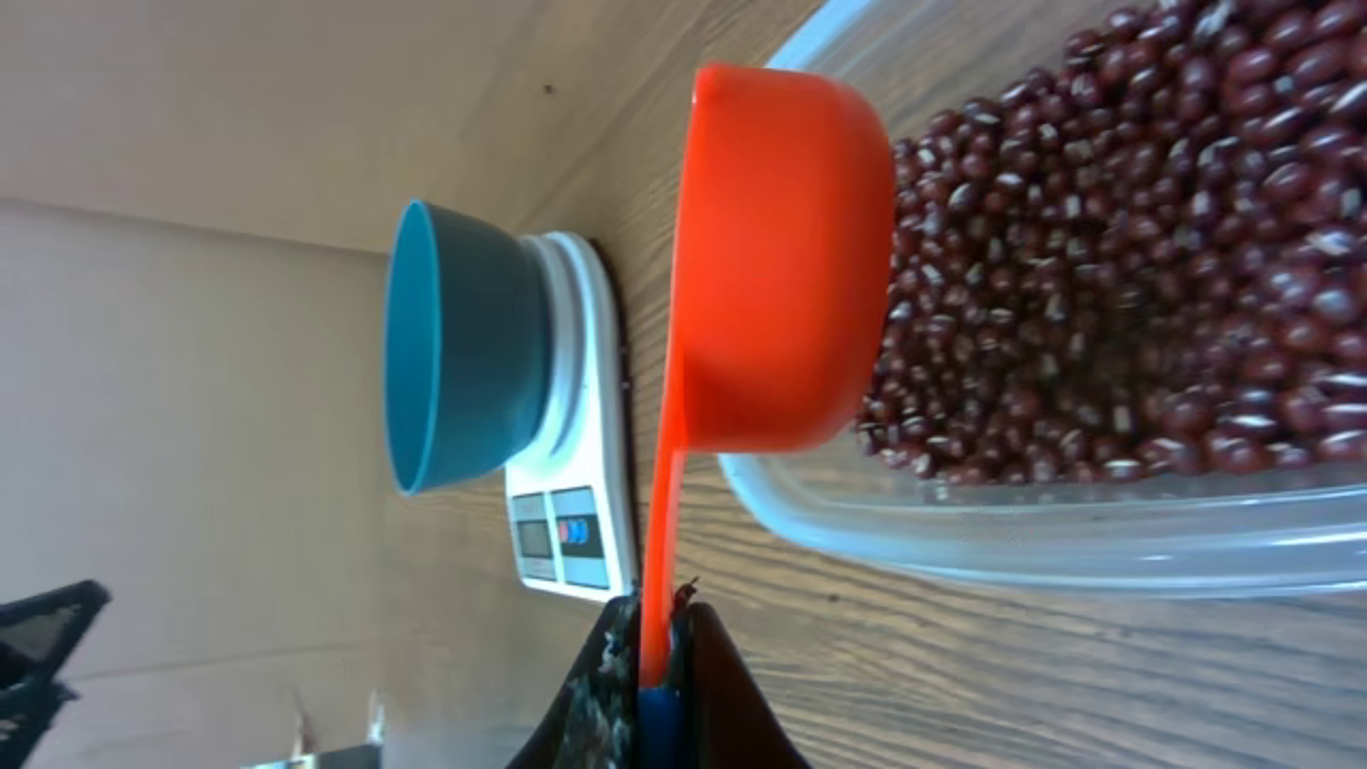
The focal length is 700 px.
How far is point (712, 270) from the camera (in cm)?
9.2
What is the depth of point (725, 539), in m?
0.302
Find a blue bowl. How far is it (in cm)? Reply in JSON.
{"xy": [466, 312], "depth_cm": 33.2}
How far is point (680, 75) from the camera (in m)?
0.350
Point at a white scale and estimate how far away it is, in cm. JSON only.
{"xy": [567, 473], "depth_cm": 39.4}
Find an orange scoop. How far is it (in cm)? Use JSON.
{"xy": [784, 189], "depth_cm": 9.3}
